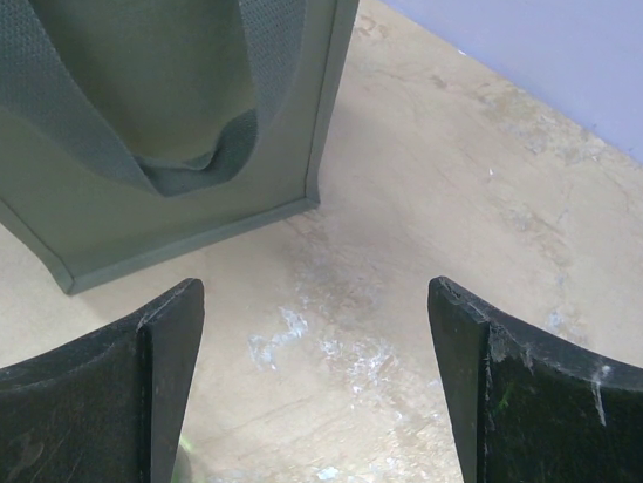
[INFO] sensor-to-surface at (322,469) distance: 366 millimetres
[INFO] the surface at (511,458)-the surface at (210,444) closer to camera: the surface at (511,458)
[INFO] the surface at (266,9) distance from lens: 201 millimetres
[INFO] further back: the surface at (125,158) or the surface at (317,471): the surface at (317,471)
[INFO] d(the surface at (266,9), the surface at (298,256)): 269 millimetres
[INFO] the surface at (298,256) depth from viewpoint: 444 millimetres
